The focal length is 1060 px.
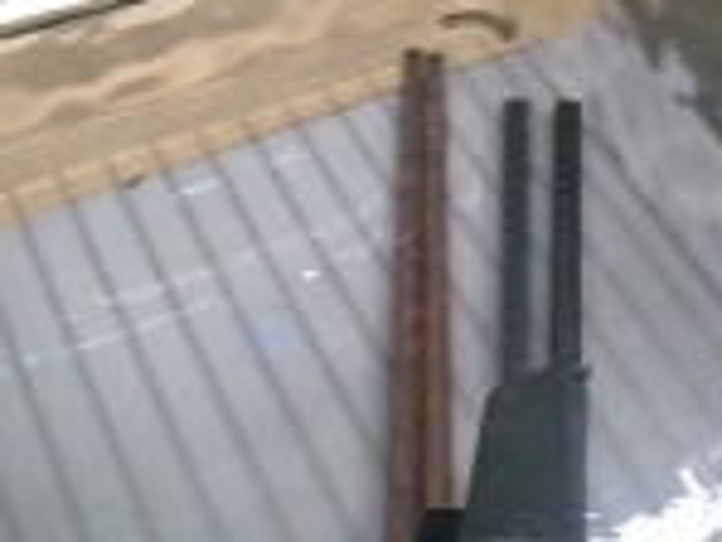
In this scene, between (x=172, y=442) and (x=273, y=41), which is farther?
(x=273, y=41)

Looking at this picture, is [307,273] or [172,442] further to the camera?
[307,273]

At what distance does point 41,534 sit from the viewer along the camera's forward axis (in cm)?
19.3

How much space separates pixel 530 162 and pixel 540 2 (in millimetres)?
44

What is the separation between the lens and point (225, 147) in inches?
9.68

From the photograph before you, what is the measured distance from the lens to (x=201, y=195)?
0.780 feet

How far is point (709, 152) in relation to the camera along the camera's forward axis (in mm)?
203

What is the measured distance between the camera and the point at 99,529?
0.631ft

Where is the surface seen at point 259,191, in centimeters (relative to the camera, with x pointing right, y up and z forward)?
(-2.0, 1.7, 23.7)

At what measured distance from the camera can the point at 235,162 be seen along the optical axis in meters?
0.243

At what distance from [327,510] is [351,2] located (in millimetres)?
118

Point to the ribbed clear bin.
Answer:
(16, 437)

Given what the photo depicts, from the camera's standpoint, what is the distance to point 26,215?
0.778 ft

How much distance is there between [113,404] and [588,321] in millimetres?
93

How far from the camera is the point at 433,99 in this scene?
0.248 metres

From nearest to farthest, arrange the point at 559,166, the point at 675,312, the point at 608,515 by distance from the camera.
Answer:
the point at 608,515 < the point at 675,312 < the point at 559,166

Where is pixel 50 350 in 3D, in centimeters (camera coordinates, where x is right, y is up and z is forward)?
(-5.8, -1.6, 21.6)

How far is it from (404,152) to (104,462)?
0.300ft
